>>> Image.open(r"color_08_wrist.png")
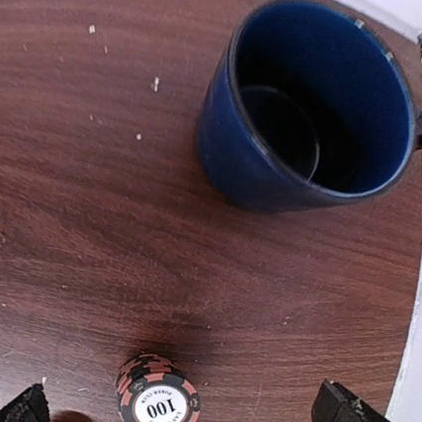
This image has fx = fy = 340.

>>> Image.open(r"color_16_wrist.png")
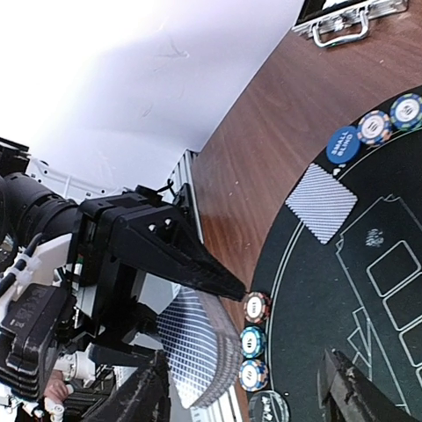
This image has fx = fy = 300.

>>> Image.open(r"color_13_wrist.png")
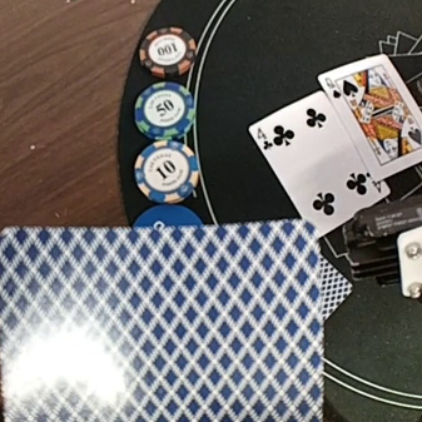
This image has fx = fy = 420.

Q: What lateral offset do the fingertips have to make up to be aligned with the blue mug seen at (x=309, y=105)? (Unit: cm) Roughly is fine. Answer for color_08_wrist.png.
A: 8 centimeters right.
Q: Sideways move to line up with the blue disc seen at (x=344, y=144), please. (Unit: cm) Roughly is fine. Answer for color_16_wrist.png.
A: 12 centimeters right.
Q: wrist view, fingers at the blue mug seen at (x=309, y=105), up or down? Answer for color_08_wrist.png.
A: Up.
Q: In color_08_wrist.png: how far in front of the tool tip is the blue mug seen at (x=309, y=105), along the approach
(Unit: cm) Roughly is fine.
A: 13 centimeters.
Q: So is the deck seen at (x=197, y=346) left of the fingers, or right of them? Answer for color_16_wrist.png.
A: Left.
